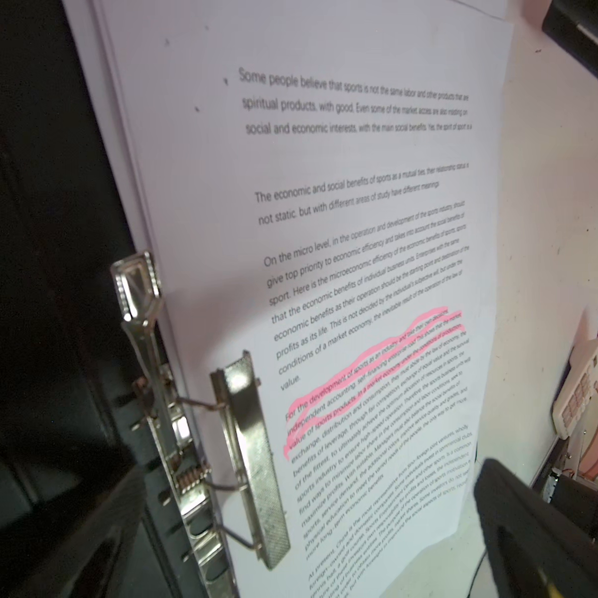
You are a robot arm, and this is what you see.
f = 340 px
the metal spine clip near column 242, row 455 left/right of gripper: left
